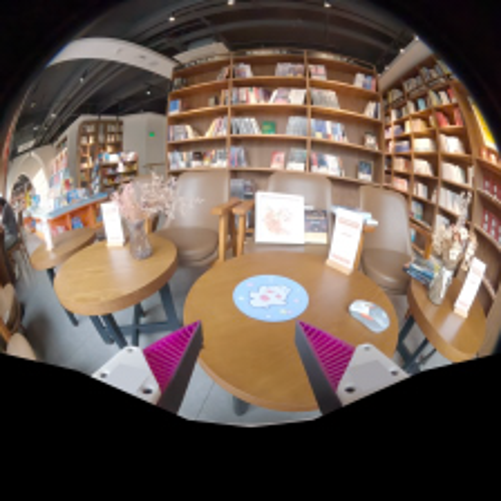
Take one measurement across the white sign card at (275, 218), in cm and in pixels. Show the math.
Real size ≈ 27.9 cm
Endpoints: (256, 218), (303, 218)
Size in pixels = 303 - 256 = 47 px
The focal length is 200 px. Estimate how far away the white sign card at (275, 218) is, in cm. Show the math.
Depth = focal length * real size / size in pixels = 200 * 27.9 / 47 = 118.7 cm
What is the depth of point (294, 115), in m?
1.833
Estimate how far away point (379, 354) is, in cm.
8.1
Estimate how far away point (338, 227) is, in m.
0.630
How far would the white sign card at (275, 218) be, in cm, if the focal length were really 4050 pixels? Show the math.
Depth = focal length * real size / size in pixels = 4050 * 27.9 / 47 = 2404.1 cm
